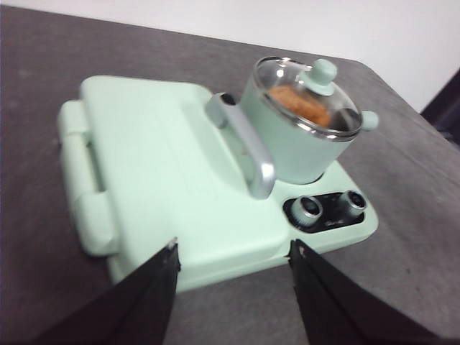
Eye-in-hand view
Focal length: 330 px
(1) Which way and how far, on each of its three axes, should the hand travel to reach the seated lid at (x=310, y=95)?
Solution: 9.7 centimeters right, 1.7 centimeters up, 32.7 centimeters forward
